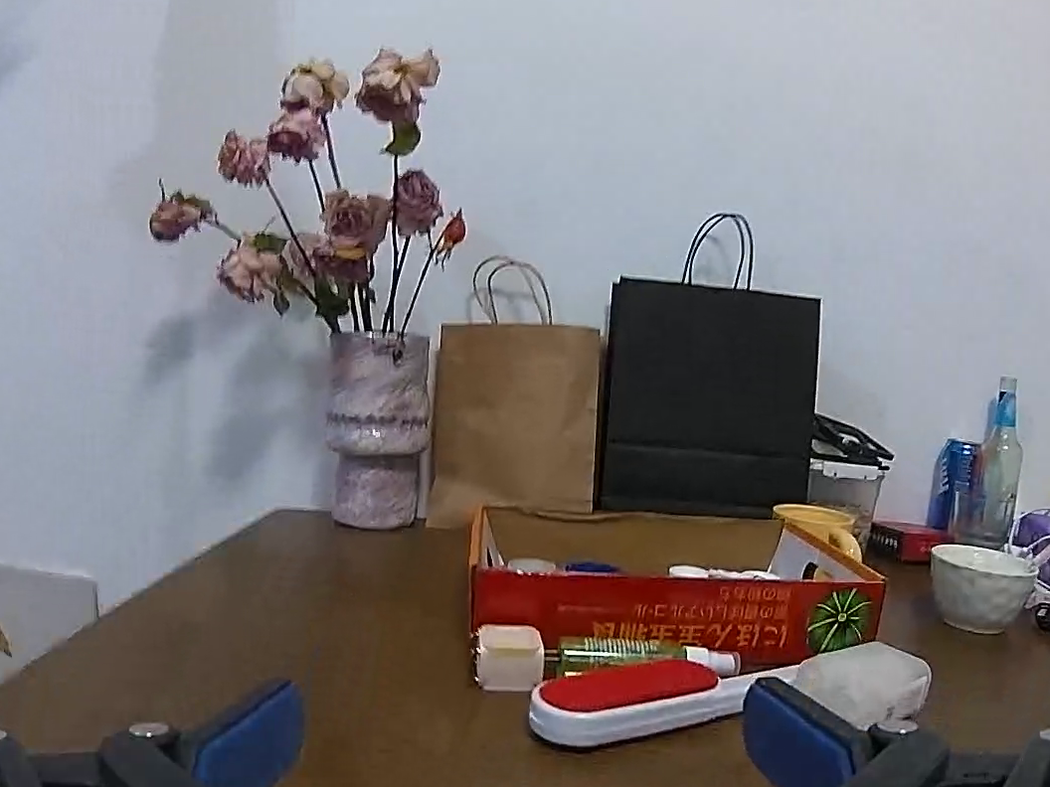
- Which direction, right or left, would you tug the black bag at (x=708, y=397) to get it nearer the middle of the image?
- Left
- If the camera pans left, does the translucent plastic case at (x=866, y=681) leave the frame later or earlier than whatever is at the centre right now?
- Earlier
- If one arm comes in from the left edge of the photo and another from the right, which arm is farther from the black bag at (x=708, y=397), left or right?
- Left
